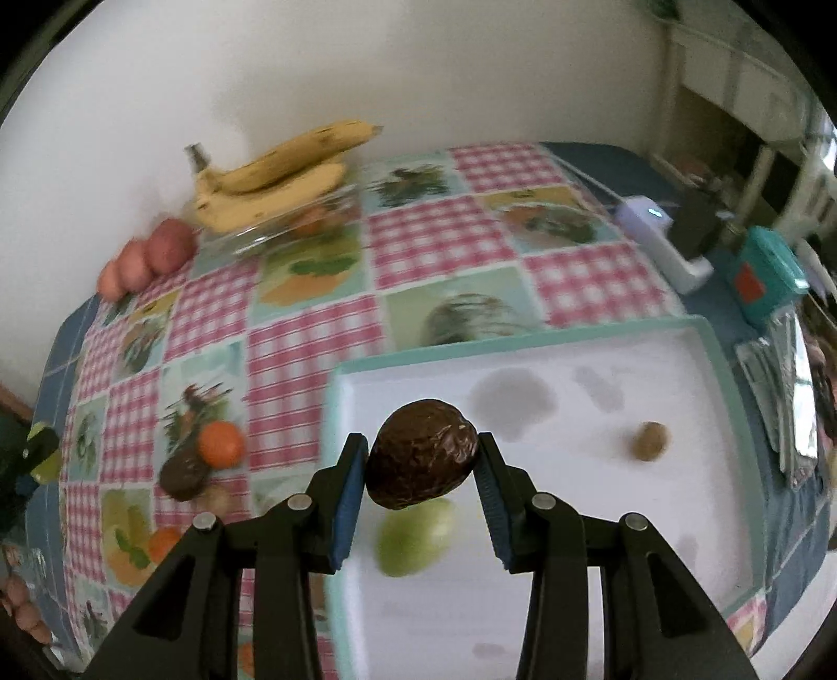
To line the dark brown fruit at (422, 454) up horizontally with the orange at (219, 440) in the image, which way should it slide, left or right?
Left.
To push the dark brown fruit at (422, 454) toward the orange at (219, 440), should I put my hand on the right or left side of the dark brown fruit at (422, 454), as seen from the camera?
Right.
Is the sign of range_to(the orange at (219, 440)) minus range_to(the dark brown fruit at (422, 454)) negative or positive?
Positive.
